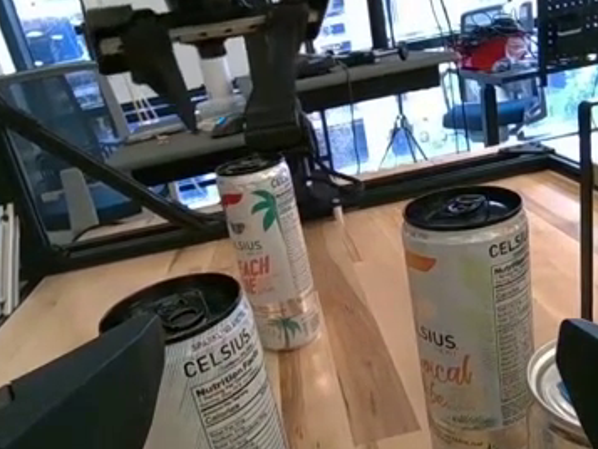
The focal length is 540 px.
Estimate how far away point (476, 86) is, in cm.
296.6
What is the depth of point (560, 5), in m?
2.22
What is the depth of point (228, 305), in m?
0.20
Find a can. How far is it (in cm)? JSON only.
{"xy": [464, 227], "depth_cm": 23.1}
